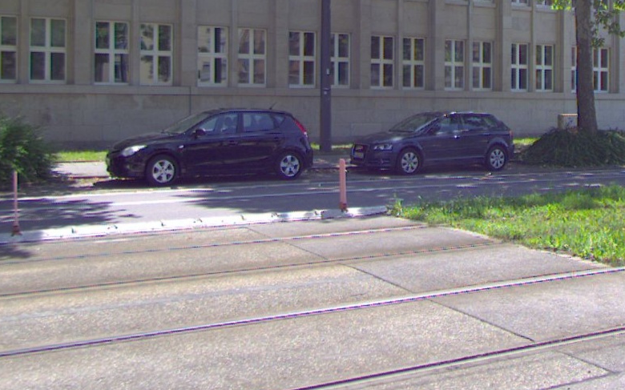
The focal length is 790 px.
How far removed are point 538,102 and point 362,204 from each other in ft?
77.5

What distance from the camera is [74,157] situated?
20034 mm

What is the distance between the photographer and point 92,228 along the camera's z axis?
937cm

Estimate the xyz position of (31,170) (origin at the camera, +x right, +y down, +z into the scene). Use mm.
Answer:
(-5458, -486, 16012)

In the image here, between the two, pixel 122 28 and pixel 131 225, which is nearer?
pixel 131 225

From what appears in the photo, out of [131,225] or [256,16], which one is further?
[256,16]

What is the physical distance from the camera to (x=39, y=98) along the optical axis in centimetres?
2440

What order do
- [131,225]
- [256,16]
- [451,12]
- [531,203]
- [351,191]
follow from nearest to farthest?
[131,225]
[531,203]
[351,191]
[256,16]
[451,12]

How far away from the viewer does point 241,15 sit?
27.1 m

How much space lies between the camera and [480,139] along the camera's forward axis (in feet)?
62.0

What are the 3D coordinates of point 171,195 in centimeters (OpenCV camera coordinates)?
(-230, -1, 1332)

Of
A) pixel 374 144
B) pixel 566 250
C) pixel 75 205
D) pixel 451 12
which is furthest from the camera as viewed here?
pixel 451 12

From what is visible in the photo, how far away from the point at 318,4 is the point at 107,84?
7945 mm

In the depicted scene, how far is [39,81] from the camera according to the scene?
79.7 feet

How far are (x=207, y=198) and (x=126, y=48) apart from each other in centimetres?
1421

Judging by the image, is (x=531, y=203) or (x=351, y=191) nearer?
(x=531, y=203)

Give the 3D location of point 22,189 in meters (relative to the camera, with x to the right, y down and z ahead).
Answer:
(-5.15, -0.13, 14.73)

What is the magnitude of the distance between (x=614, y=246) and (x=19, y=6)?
21153mm

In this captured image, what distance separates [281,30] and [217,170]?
40.0 feet

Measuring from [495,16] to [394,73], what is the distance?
17.3 ft

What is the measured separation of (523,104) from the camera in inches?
1264

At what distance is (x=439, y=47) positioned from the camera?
1189 inches

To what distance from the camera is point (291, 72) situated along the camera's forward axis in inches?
1183
